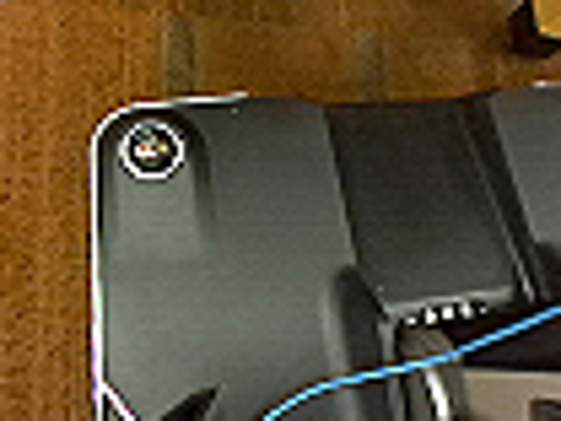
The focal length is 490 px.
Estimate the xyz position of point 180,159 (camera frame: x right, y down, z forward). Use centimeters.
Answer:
(-9.1, -4.7, 45.0)

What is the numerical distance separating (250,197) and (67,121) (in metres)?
0.402

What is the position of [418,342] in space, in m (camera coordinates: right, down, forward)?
(0.103, 0.099, 0.366)

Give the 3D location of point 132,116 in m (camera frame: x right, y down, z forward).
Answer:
(-0.137, -0.088, 0.457)

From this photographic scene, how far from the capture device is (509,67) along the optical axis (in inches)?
35.18

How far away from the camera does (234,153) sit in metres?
0.459

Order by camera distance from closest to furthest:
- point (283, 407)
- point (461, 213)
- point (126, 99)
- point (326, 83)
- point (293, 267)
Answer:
point (283, 407), point (293, 267), point (461, 213), point (126, 99), point (326, 83)

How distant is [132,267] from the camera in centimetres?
42.1

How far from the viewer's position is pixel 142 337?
1.320ft

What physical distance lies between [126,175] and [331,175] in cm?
18.8

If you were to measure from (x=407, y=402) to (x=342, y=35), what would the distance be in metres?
0.640

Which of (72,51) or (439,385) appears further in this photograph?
(72,51)

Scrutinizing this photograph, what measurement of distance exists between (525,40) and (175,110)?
705 millimetres

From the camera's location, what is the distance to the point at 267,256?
1.421 ft

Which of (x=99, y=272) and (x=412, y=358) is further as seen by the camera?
(x=99, y=272)

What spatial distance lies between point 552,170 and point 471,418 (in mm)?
306

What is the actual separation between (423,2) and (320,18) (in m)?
0.206

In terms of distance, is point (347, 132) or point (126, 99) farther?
point (126, 99)

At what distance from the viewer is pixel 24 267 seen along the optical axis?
66.6 centimetres

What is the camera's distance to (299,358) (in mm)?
408

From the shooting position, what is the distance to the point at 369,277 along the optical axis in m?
0.465

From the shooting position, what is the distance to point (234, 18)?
0.799 metres

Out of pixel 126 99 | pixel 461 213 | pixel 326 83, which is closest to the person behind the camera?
pixel 461 213
